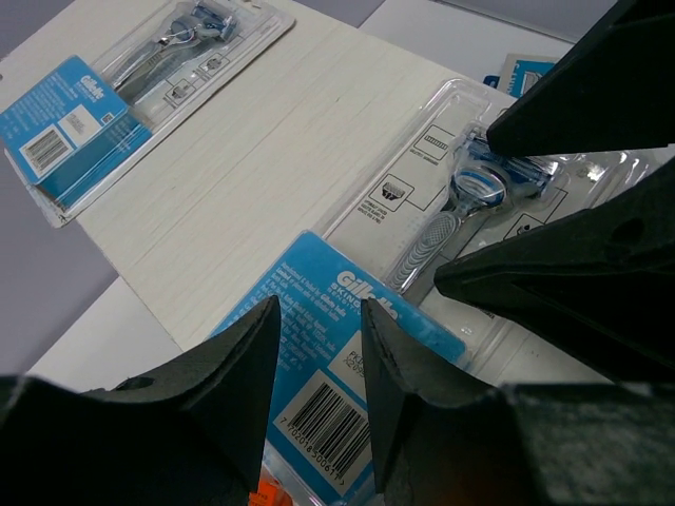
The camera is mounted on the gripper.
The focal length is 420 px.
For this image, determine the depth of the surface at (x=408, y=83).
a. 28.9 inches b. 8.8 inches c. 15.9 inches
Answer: b
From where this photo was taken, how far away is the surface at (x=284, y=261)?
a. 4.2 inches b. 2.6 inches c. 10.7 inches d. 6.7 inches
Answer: d
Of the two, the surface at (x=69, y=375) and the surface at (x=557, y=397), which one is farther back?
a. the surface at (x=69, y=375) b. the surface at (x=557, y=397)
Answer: a
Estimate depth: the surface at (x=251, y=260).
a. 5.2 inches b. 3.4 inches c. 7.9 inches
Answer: c
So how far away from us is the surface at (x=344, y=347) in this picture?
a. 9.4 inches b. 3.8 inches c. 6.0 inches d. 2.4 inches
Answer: c
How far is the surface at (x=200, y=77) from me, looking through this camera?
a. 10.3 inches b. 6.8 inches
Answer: a
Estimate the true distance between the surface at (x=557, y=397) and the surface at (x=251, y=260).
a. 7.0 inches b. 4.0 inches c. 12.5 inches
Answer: a
